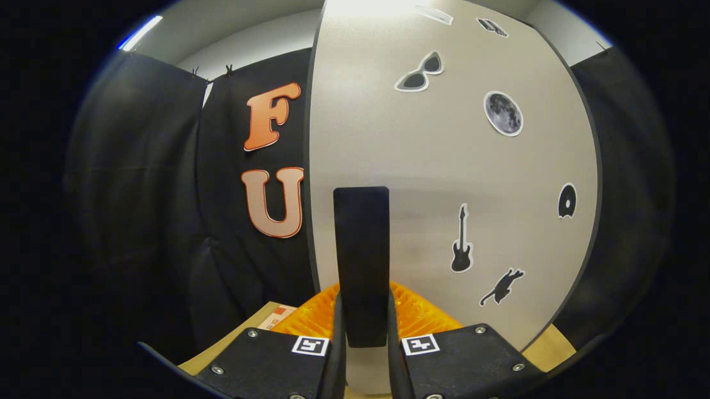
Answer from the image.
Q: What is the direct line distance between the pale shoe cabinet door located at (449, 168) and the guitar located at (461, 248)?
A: Close to 3.0 in.
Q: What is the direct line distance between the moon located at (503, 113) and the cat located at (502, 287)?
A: Close to 7.5 in.
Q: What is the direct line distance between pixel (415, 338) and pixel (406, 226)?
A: Close to 3.9 in.
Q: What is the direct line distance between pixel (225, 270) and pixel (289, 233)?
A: Close to 17.3 in.
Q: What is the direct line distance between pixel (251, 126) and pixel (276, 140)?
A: Close to 6.4 in.
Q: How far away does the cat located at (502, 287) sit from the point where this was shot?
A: The depth is 6.1 in.
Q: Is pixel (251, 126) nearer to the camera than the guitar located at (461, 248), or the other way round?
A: Closer: the guitar located at (461, 248)
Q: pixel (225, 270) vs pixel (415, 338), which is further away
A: Pixel (225, 270) is deeper.
